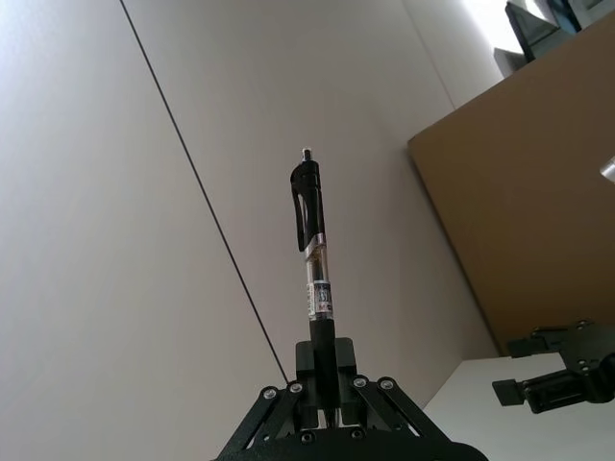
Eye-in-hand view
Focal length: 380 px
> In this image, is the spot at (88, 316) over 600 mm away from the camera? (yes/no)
no
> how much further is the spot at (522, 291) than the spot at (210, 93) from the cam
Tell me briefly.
Around 184 mm, I think.
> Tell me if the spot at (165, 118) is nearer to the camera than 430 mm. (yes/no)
no
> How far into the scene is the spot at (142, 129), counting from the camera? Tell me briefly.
Around 537 mm.
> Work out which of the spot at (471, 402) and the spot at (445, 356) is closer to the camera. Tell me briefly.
The spot at (471, 402) sits closer.
